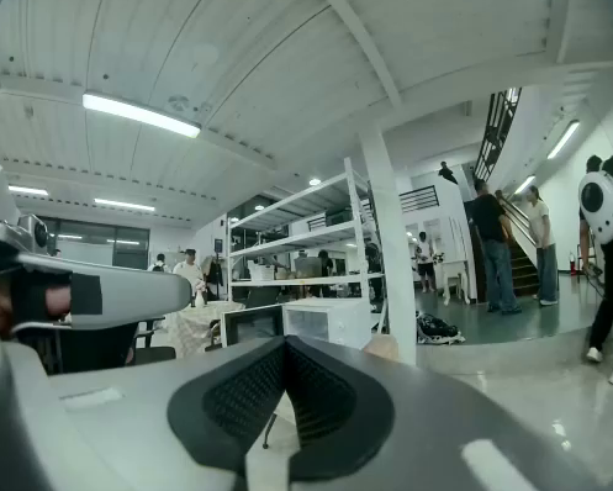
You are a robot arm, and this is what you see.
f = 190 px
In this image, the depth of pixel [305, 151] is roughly 2.38 metres.
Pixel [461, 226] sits 2.77 metres from the camera.
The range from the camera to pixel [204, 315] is 1.74 metres.
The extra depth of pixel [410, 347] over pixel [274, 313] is 0.47 metres.
